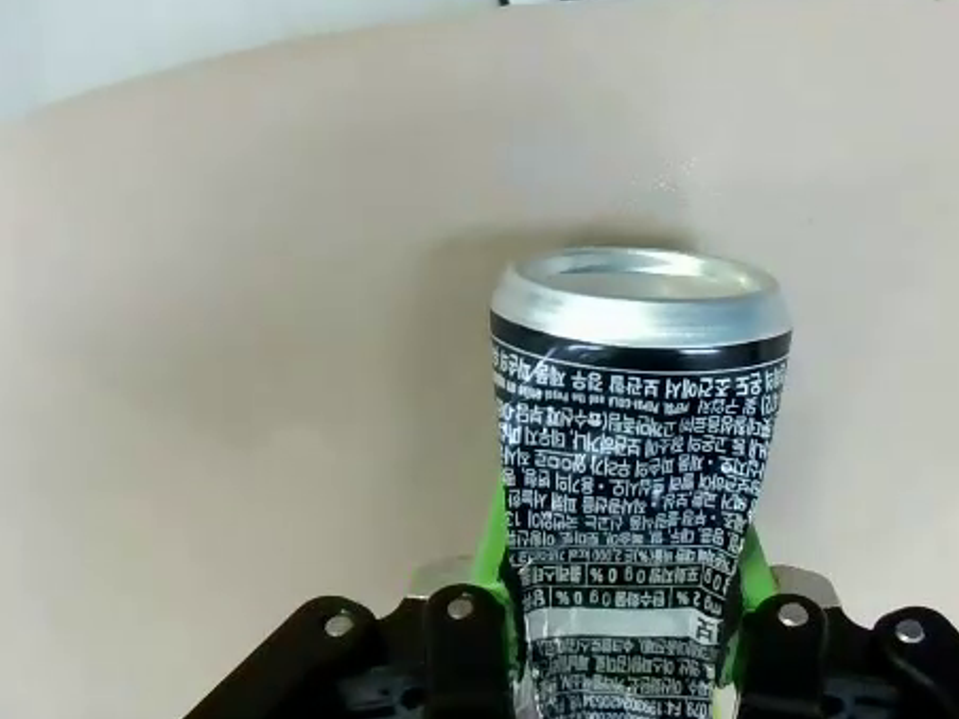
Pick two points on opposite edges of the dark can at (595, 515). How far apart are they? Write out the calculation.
Physical size ≈ 3.8 cm
Opposite edges: (508, 515), (752, 515)
Size in pixels = 752 - 508 = 244 px
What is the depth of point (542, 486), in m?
0.114
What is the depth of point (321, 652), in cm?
9.6
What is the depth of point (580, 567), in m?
0.116
